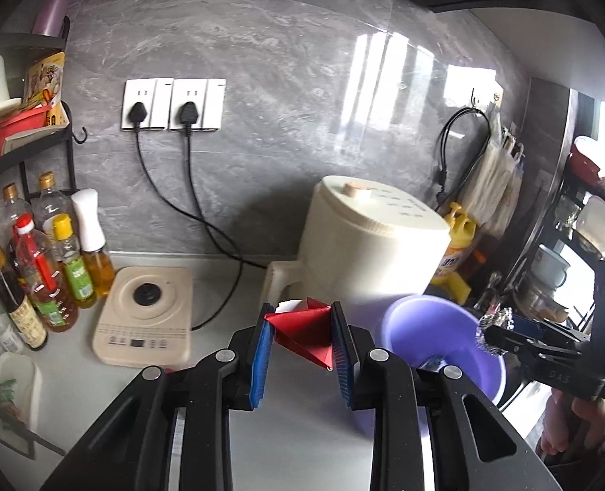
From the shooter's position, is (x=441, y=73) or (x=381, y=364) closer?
(x=381, y=364)

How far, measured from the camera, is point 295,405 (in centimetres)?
30.5

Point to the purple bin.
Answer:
(456, 312)

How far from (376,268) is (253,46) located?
0.386 meters

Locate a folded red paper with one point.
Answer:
[306,334]

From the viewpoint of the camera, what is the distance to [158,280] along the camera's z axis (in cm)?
41.9

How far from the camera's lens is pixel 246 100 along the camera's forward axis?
0.347m

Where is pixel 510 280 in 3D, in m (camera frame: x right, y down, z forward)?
(0.647, 0.107, 0.560)

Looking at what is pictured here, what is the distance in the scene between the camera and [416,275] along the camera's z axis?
0.319m

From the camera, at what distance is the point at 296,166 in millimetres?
435

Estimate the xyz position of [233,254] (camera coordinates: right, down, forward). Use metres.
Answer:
(-0.142, 0.018, 0.499)

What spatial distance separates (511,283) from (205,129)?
0.888 metres

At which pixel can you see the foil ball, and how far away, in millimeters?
[495, 320], 186 millimeters

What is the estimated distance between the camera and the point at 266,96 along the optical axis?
0.351 m

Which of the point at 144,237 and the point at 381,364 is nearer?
the point at 381,364

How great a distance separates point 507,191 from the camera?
0.508m

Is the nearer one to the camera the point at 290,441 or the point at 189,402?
the point at 189,402

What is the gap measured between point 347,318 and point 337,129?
32.4 centimetres

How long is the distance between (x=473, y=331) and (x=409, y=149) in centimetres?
38.2

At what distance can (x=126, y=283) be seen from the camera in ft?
1.267

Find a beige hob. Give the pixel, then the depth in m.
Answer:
(146, 315), 0.343 m
